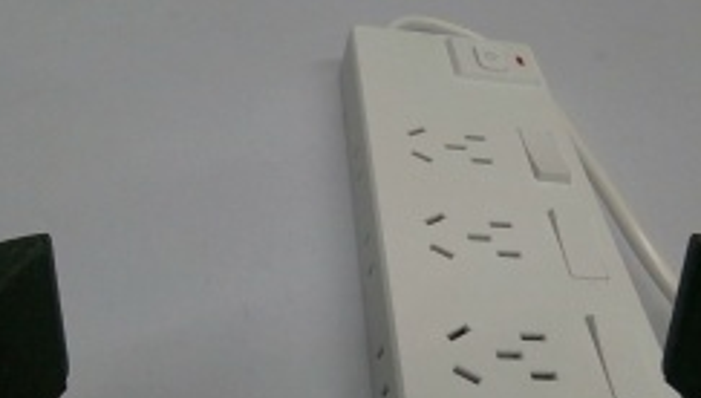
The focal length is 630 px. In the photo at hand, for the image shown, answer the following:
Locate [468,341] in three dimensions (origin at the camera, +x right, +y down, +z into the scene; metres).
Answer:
(0.034, 0.042, 0.182)

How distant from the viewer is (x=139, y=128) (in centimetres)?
25.3

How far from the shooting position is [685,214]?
27.4 centimetres

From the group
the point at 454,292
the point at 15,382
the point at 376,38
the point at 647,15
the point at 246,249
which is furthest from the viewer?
the point at 647,15

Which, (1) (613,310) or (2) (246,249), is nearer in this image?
(1) (613,310)

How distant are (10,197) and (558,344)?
191 mm

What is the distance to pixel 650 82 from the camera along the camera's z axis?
342mm

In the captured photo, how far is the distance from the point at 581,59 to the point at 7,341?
1.085 feet

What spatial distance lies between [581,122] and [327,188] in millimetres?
136

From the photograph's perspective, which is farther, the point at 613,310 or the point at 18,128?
the point at 18,128

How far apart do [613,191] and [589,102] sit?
8.5 centimetres

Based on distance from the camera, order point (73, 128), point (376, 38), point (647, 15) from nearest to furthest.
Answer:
point (73, 128)
point (376, 38)
point (647, 15)

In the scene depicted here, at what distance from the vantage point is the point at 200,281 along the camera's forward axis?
8.22 inches

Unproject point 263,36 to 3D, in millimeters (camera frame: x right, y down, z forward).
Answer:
(-42, -79, 310)

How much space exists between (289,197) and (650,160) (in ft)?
0.561

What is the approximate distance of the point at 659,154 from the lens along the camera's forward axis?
0.986ft

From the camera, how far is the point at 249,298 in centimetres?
20.8

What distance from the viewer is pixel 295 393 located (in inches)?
7.39

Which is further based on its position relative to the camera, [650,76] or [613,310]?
[650,76]

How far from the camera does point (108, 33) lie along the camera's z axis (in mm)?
289

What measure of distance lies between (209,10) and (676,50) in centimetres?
26.1

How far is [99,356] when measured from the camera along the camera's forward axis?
0.604 ft

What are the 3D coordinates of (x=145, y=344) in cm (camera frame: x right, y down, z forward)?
(-6.4, 4.5, 18.9)
